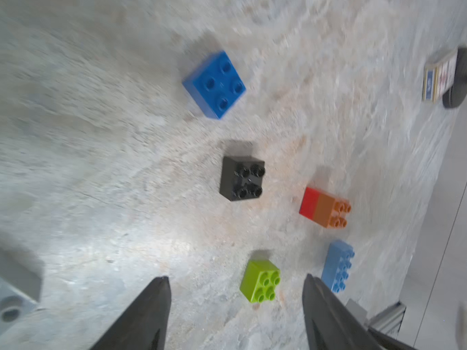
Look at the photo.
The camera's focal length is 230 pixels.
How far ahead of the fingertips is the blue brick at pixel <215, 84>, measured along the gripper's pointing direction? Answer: 93 millimeters.
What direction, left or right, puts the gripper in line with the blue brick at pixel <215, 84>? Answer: Left.
